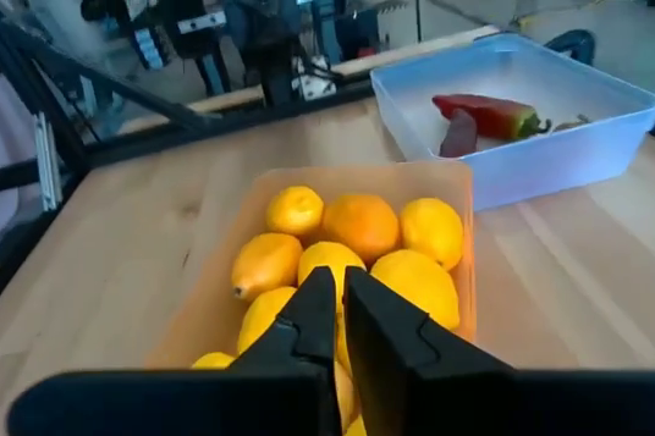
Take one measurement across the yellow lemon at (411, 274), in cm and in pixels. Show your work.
True span ≈ 5.7 cm
Edges: (385, 255), (457, 307)
Span in pixels = √((457 − 385)² + (307 − 255)²) = 89 px
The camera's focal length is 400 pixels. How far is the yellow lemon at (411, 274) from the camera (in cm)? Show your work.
Distance from the camera = focal length × true span ÷ span in pixels = 400 × 5.7 ÷ 89 = 25.6 cm
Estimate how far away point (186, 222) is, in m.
0.472
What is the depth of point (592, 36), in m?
0.530
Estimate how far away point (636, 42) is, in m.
2.361
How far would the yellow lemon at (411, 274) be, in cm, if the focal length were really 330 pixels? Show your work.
Distance from the camera = focal length × true span ÷ span in pixels = 330 × 5.7 ÷ 89 = 21.1 cm
